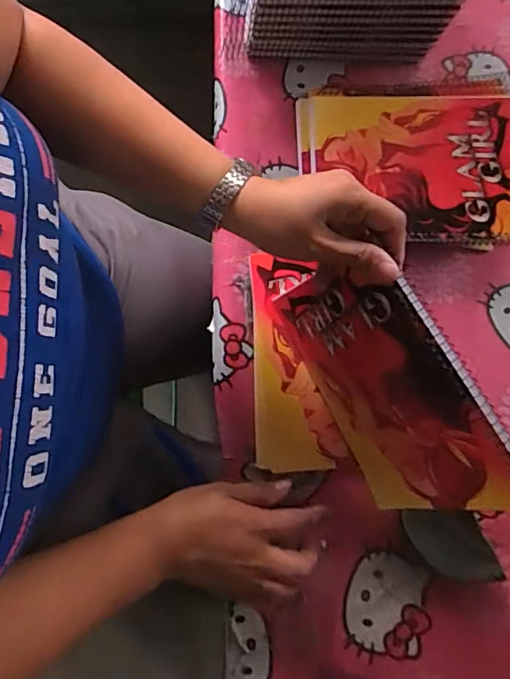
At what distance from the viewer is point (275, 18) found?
0.462 meters

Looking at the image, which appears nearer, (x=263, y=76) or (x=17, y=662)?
(x=17, y=662)

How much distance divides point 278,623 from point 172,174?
38.6 cm

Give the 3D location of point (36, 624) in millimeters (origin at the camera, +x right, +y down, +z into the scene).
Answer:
(-154, 193, 373)

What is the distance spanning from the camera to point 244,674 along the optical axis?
48.1cm

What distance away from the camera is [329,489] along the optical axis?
0.506 meters

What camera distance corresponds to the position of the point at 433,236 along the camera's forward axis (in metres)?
0.499

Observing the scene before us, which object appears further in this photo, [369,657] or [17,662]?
[369,657]

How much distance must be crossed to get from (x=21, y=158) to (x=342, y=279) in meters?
0.252

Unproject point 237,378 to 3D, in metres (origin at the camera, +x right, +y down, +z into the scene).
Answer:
(-0.020, 0.032, 0.497)

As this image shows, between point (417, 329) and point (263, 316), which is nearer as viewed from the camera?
point (417, 329)

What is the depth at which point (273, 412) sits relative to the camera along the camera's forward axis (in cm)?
48.9

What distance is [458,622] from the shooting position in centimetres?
51.0

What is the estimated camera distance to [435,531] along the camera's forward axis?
1.646ft

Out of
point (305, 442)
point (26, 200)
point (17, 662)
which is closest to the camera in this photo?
point (26, 200)

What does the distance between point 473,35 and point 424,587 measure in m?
0.565

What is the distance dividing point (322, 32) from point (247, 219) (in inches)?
10.76

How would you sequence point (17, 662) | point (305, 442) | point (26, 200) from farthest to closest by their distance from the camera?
point (305, 442)
point (17, 662)
point (26, 200)

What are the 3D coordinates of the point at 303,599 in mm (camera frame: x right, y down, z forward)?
(36, 212, 485)

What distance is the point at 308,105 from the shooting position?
0.498m

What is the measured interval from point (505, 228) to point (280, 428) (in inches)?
11.15

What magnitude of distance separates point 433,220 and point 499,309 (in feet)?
0.374

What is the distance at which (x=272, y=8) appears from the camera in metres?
0.447
